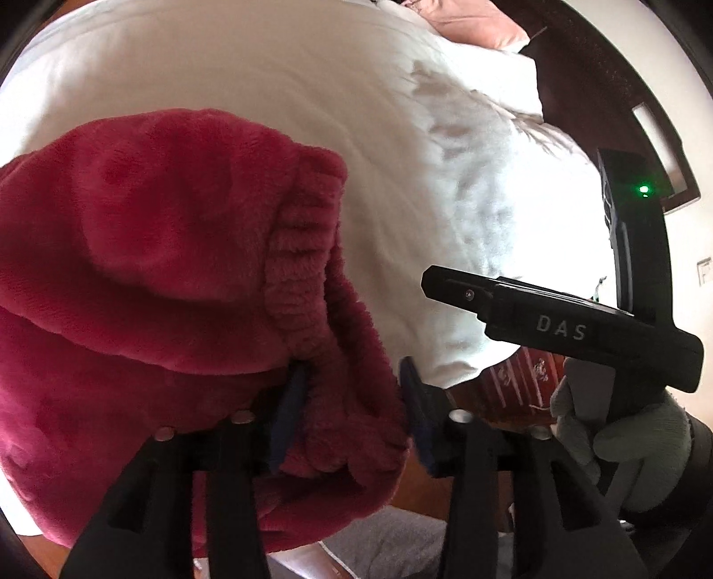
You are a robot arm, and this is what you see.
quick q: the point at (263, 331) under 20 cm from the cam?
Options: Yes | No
Yes
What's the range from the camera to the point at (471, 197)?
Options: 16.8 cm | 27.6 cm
27.6 cm
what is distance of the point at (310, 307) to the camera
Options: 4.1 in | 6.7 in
4.1 in
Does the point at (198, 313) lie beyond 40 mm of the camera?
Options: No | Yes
Yes
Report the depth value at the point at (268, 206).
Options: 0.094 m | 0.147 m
0.094 m
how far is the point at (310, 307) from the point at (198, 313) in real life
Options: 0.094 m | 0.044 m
0.044 m
